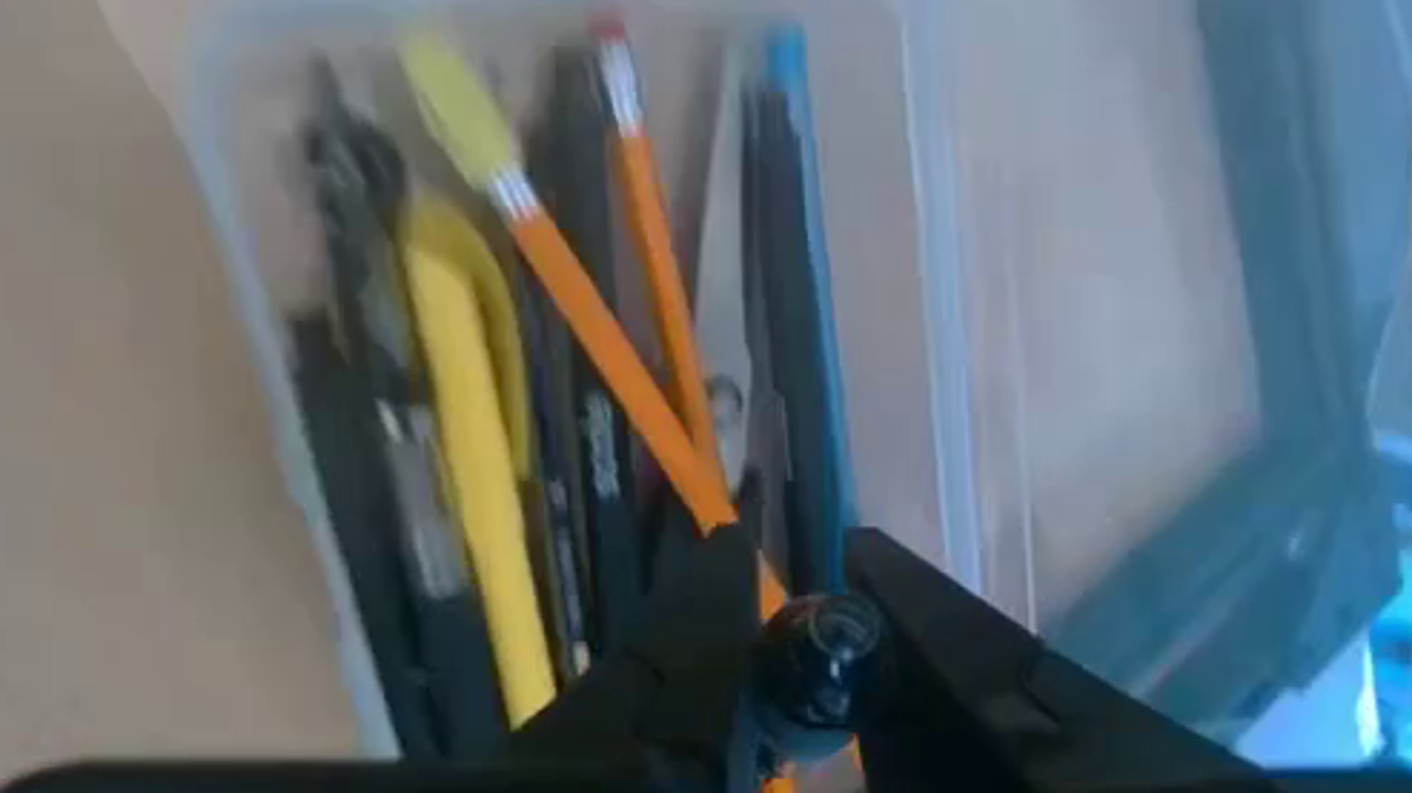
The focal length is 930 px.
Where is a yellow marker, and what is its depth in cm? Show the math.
Location: (453, 276)
Endpoints: (447, 463), (526, 446)
Apparent size = √((526 − 447)² + (463 − 446)²) = 81 px
Real size ≈ 1.4 cm
Distance from the camera = focal length × real size / apparent size = 930 × 1.4 / 81 = 16.1 cm
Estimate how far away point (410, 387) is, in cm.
15.5
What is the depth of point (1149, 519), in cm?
27.2
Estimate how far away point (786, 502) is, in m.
0.202
